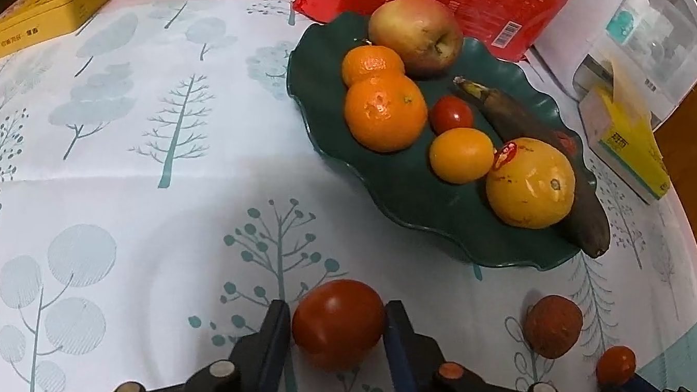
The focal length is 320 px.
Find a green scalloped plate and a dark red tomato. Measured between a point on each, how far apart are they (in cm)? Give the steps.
Green scalloped plate: pixel (400, 181), depth ~ 16.4 cm
Dark red tomato: pixel (340, 319), depth ~ 10.8 cm
Difference across the image ~ 6.6 cm
Depth difference = 16.4 - 10.8 = 5.6 cm
Straight-line distance = sqrt(difference across the image**2 + depth difference**2) = sqrt(6.6**2 + 5.6**2) = 8.7 cm
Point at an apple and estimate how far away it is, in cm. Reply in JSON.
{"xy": [417, 27], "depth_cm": 17.5}
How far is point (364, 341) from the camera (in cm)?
10.9
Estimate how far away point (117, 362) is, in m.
0.105
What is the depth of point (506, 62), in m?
0.247
